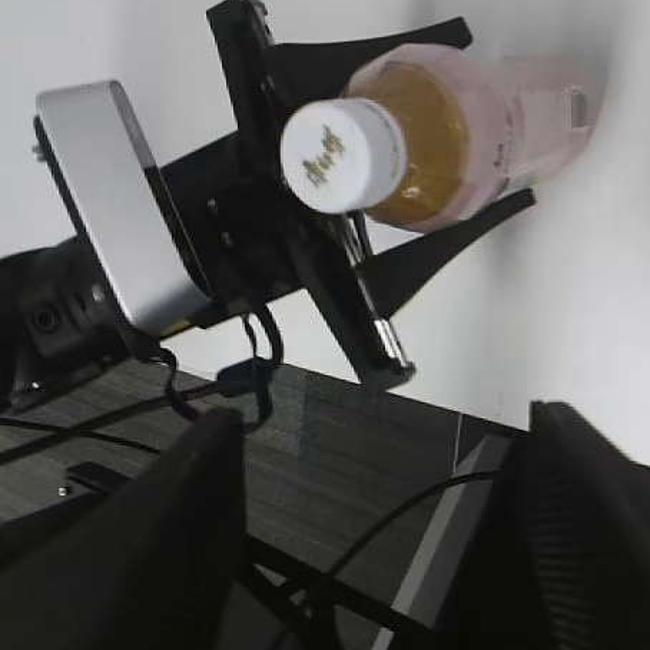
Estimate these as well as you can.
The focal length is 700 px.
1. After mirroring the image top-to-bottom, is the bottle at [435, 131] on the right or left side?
right
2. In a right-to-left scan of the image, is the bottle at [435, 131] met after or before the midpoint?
before
